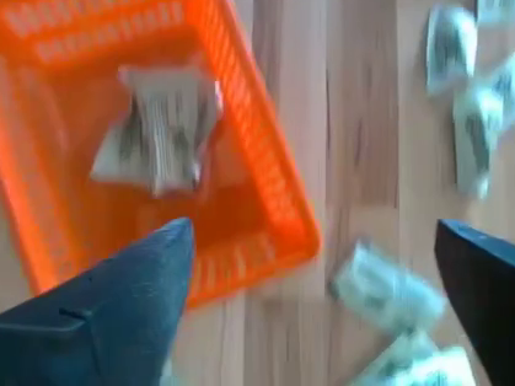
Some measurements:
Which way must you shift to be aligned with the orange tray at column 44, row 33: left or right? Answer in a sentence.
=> The lateral correction needed for the orange tray is to the left.
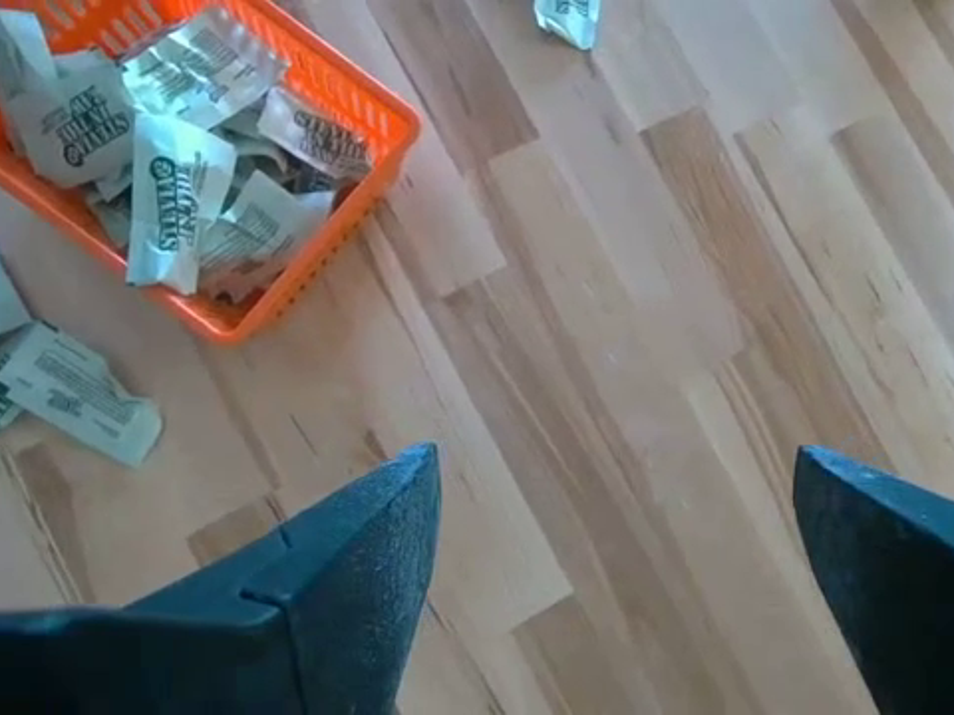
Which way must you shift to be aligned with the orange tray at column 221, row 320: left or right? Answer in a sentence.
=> The lateral correction needed for the orange tray is to the left.
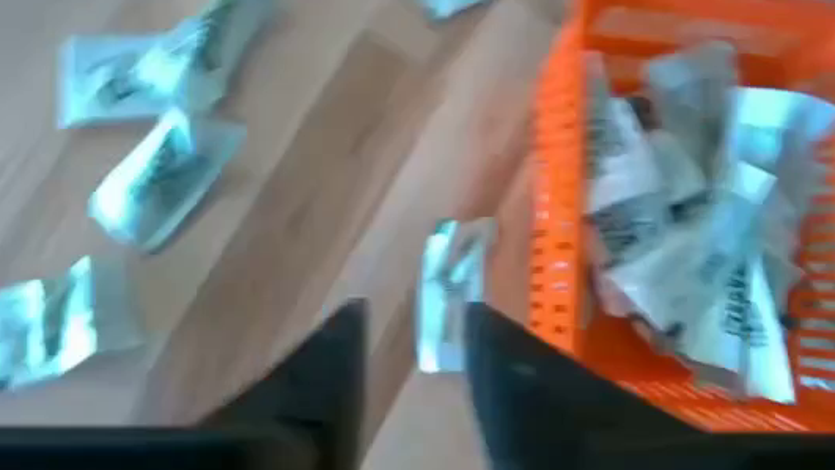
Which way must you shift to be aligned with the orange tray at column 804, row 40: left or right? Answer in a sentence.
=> The lateral correction needed for the orange tray is to the right.
